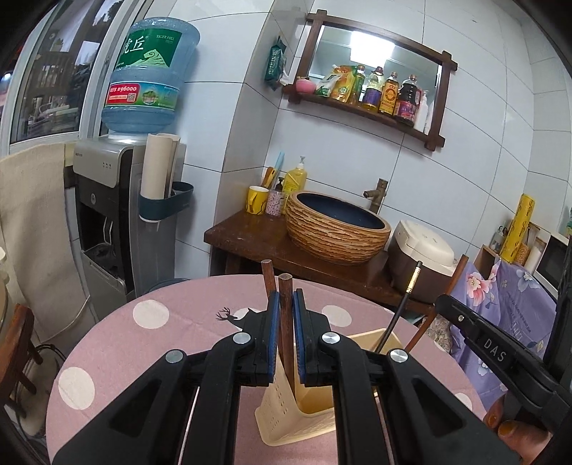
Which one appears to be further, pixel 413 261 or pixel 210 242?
pixel 210 242

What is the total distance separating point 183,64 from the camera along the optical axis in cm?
44.7

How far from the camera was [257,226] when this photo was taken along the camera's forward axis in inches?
31.32

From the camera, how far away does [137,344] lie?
0.832ft

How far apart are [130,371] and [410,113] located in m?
1.097

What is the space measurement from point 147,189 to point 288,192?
580mm

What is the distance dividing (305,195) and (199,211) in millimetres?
400

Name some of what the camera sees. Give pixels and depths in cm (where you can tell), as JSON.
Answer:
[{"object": "woven basin", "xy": [336, 229], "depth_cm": 59.5}, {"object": "water dispenser", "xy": [118, 200]}, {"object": "pink polka-dot table", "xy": [172, 343], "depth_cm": 28.3}, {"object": "cream plastic utensil holder", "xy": [286, 419], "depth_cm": 13.7}, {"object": "dark wooden counter", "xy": [247, 233], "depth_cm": 72.3}]

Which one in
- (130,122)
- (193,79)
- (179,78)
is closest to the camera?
(130,122)

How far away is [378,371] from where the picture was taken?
64mm

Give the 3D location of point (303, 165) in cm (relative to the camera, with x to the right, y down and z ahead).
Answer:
(7.9, -33.9, 96.3)

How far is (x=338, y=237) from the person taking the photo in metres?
0.603

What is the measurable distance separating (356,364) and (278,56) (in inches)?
33.15

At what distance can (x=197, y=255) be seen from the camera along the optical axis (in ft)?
2.566

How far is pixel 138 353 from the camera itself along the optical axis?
9.47 inches

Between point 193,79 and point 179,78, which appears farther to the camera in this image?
point 193,79

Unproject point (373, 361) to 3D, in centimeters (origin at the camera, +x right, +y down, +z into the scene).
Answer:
(3.4, 4.7, 7.1)

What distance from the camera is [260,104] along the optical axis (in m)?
0.703
